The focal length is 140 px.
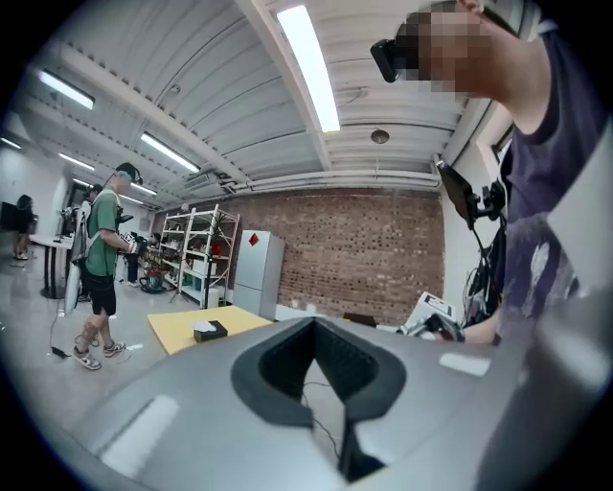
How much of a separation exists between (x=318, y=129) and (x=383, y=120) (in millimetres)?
819

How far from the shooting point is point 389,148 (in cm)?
173.0

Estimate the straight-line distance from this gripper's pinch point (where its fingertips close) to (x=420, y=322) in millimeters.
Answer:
178

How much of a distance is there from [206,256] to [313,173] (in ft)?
7.708

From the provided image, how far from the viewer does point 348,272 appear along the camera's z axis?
2.156 metres

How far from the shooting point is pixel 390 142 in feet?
5.321

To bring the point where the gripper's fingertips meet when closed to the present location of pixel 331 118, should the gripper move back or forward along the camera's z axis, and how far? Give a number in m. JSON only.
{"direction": "forward", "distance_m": 1.015}

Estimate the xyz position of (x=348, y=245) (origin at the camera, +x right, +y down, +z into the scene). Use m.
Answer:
(0.603, -0.010, 2.232)

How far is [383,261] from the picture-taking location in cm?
202.5

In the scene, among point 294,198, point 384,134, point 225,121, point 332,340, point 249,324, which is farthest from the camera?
point 294,198

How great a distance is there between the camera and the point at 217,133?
1698mm

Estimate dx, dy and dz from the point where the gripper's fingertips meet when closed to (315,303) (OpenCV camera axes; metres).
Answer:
(0.084, 0.878, 2.114)

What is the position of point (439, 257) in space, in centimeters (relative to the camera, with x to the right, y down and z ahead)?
(196.5, 18.1, 176.3)

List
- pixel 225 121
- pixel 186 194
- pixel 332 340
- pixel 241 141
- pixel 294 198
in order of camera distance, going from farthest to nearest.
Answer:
pixel 186 194 → pixel 294 198 → pixel 241 141 → pixel 225 121 → pixel 332 340

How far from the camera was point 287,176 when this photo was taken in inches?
90.98

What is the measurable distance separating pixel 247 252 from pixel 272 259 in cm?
38.4

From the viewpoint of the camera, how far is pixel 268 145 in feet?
6.618

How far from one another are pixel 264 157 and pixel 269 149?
27.1cm

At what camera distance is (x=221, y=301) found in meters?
2.607

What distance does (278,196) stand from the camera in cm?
281.2

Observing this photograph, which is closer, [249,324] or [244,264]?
[249,324]

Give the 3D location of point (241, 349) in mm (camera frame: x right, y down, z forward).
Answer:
(-38, 58, 66)

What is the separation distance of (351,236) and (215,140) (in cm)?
279.0

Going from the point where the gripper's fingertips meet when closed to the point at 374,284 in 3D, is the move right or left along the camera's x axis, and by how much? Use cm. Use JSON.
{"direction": "right", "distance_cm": 96.0}

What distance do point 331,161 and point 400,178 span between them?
1162 mm

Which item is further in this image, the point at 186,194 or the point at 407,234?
the point at 186,194
